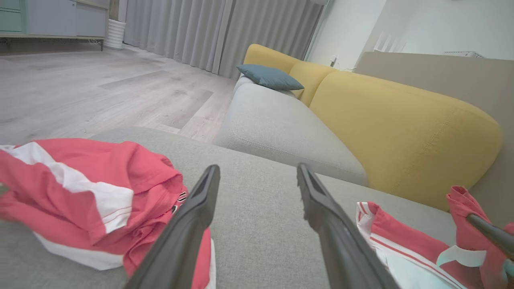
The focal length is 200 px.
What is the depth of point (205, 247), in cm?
19.9
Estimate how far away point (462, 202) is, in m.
0.252
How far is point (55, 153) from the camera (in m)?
0.232
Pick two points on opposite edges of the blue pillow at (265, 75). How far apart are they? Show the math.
Real size ≈ 64.9 cm
Endpoints: (237, 66), (303, 88)
Apparent size = sqrt((303 - 237)^2 + (88 - 66)^2) = 70 px
